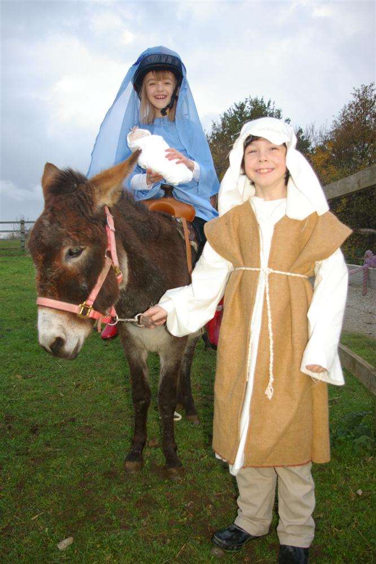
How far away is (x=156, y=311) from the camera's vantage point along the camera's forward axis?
7.64 feet

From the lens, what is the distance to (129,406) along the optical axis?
442cm

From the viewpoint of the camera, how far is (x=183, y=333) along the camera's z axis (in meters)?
2.41

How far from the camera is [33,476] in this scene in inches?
124

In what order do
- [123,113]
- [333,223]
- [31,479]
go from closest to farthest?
1. [333,223]
2. [31,479]
3. [123,113]

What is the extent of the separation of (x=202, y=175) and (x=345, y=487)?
2640 millimetres

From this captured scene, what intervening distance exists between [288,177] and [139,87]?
6.83ft

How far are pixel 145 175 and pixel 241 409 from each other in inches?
82.9

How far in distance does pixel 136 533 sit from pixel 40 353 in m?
4.05

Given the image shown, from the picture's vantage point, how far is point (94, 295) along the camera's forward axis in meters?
2.28

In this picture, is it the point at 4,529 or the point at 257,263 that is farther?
the point at 4,529

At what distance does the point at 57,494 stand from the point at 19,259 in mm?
16814

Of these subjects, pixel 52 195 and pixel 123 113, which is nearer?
pixel 52 195

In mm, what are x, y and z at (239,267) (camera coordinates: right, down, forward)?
(287, -83, 2297)

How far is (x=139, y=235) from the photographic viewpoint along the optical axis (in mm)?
2896

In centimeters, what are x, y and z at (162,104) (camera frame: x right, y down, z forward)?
(-22, -156, 361)

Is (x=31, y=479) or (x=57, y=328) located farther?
(x=31, y=479)

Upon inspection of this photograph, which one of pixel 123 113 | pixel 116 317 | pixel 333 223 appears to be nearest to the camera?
pixel 333 223

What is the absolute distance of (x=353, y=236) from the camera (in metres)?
10.4

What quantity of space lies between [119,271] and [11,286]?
1037 centimetres

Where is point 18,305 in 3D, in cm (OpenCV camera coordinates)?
(-382, 53, 930)

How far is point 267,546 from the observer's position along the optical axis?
2.41 metres

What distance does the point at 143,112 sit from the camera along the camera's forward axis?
12.1 ft
